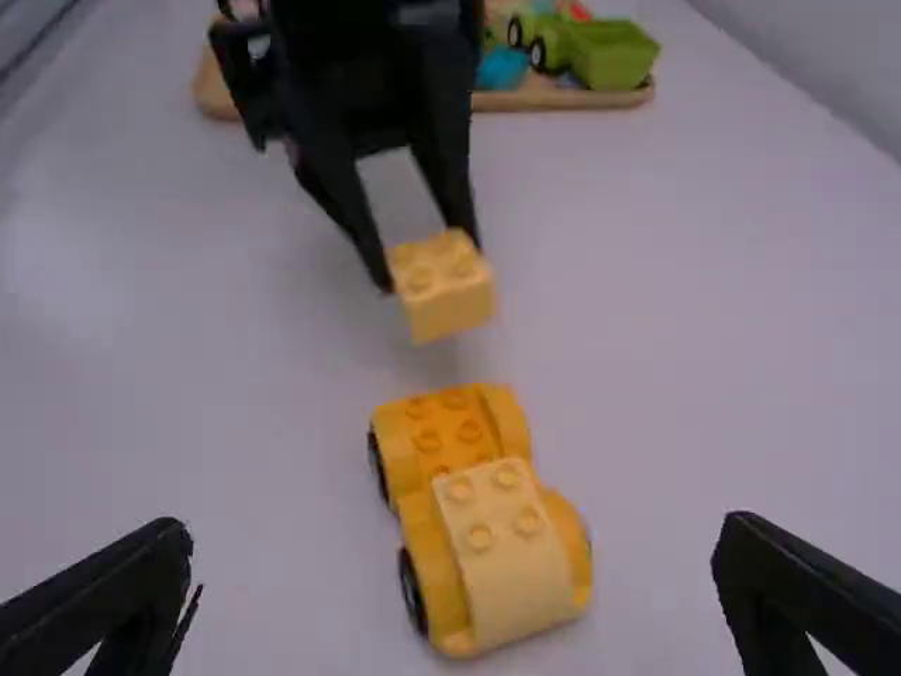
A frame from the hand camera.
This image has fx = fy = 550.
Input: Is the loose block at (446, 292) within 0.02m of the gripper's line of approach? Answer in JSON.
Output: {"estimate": true}
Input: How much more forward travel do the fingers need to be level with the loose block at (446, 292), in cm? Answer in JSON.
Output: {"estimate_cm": 10.7}
